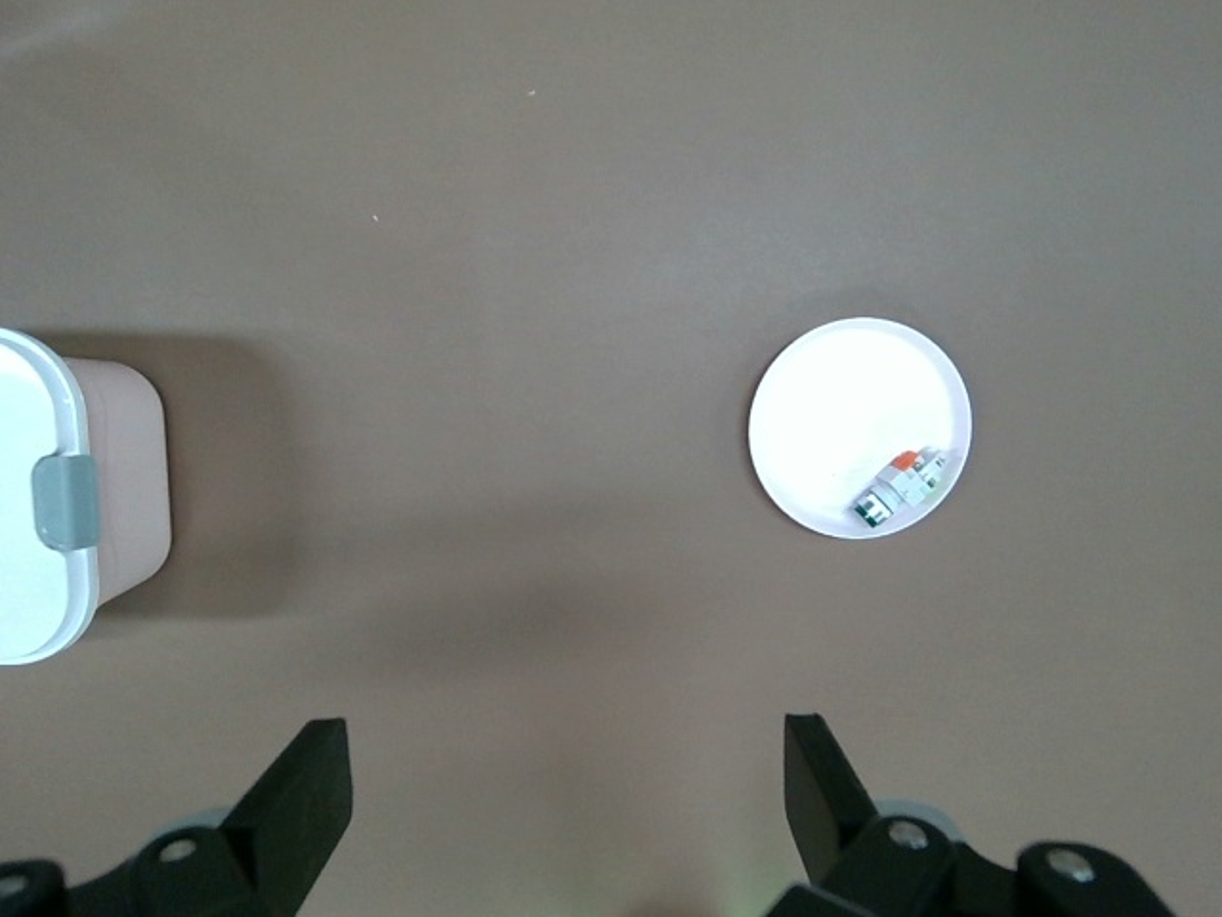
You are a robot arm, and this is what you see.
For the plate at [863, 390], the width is 18.6 cm.
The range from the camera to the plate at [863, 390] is 62.6 cm.
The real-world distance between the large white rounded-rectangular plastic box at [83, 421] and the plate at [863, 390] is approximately 59.2 cm.
